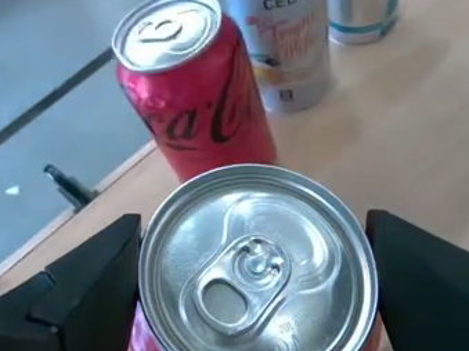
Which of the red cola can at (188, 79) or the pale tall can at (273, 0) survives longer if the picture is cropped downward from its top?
The red cola can
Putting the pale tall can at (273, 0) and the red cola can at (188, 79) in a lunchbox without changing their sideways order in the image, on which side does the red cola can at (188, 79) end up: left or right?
Left
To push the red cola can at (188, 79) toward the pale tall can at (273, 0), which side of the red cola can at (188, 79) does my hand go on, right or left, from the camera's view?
Left
